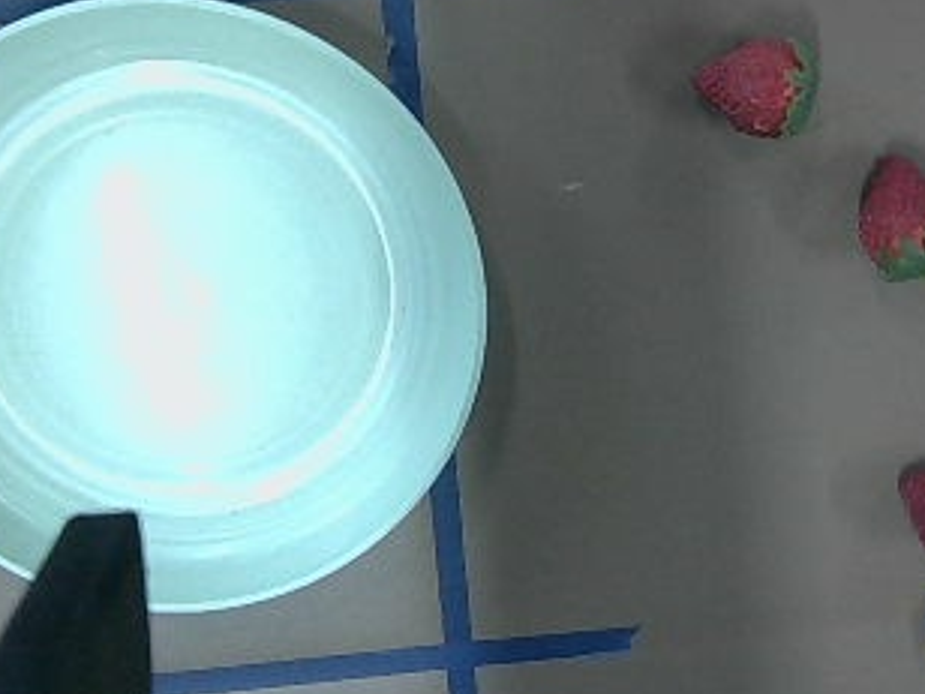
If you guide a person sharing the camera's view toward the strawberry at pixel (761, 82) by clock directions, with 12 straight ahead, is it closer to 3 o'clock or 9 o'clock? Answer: 3 o'clock
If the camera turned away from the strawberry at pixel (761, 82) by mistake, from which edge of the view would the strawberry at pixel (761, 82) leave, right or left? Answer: right
